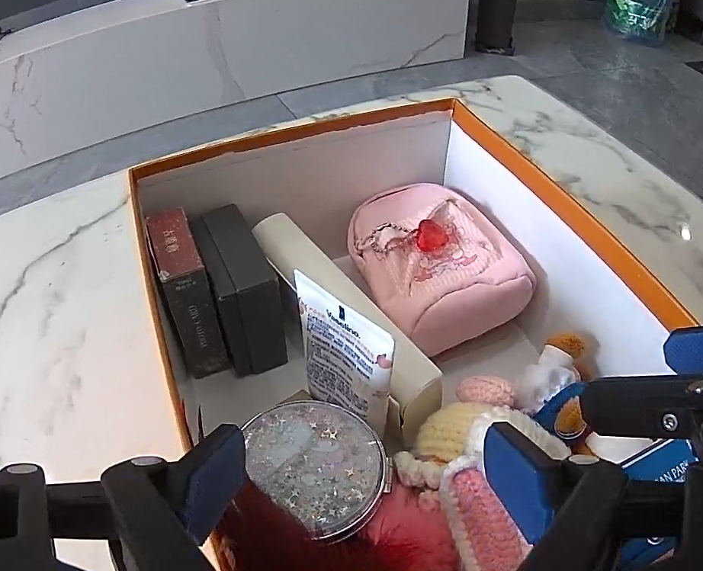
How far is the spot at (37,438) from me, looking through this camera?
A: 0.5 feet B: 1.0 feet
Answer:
B
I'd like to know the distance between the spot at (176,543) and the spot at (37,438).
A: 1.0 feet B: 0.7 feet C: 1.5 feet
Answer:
A
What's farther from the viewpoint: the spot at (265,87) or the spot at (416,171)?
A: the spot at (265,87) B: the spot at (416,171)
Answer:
A
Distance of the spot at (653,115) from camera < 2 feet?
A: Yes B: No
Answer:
B
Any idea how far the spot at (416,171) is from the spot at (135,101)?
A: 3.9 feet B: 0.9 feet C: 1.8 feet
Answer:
A
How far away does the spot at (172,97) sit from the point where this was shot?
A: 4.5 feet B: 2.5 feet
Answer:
A
